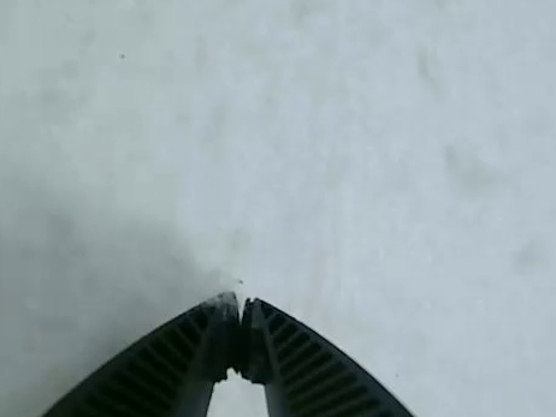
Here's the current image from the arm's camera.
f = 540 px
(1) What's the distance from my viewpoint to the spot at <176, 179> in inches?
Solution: About 5.3 inches.
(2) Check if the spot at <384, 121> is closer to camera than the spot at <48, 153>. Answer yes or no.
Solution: No.
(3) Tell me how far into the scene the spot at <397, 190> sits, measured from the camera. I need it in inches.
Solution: About 6.2 inches.
